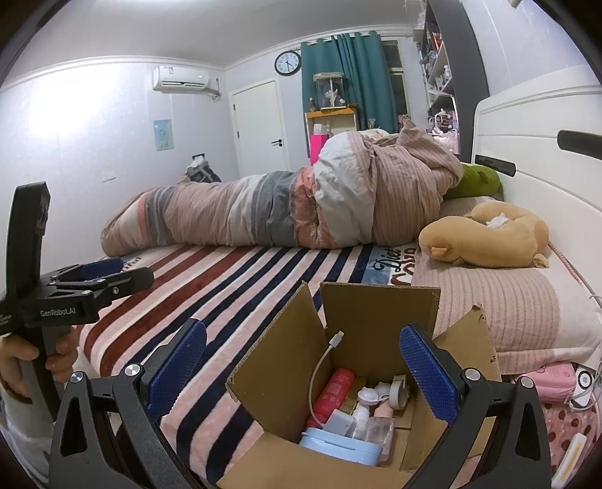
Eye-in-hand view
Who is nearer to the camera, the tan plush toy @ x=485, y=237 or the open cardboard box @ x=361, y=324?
I'd say the open cardboard box.
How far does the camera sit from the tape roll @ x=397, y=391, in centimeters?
Close to 23.0 cm.
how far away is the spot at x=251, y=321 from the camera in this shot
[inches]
The depth is 18.3 in.
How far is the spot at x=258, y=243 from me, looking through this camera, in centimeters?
82.2 cm from the camera.
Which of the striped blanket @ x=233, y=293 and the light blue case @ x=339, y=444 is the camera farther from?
That would be the striped blanket.
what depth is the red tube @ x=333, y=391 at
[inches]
About 10.3 in from the camera.
